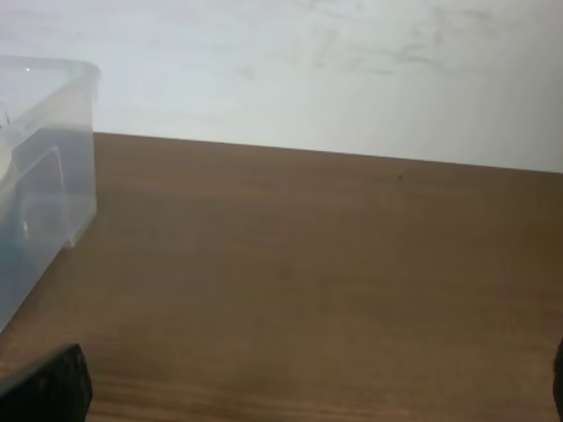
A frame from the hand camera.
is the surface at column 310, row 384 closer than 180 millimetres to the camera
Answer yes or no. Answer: No
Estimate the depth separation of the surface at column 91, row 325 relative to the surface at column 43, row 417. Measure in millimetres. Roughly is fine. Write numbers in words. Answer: Two hundred fifty-three millimetres
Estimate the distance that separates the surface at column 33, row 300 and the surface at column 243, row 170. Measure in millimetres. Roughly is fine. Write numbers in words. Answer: Two hundred seventy-five millimetres
